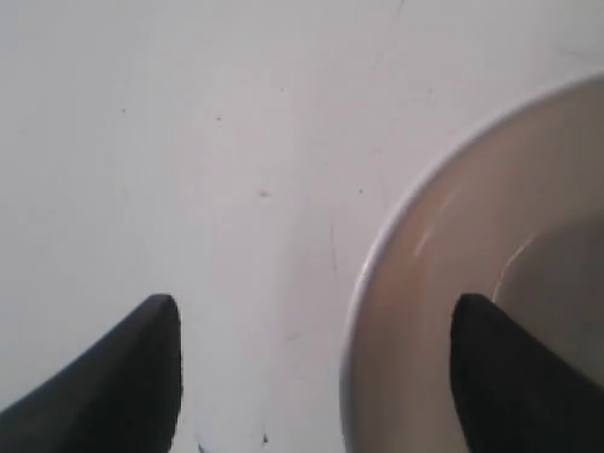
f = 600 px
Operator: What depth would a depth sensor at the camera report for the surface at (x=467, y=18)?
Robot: 160 mm
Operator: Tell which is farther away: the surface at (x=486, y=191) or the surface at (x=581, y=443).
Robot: The surface at (x=486, y=191)
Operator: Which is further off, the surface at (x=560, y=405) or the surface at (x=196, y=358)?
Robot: The surface at (x=196, y=358)
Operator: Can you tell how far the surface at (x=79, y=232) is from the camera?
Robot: 188 mm
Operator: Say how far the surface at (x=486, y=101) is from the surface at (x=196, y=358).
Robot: 112 mm
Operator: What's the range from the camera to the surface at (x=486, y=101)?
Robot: 161 mm
